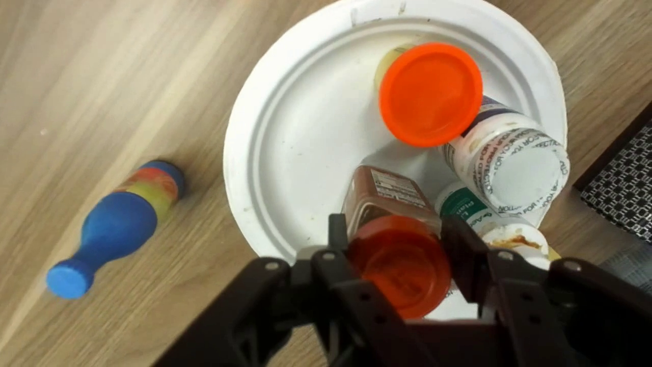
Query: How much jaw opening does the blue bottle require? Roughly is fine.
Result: 1 in
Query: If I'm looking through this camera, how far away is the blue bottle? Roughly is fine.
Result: 7 in
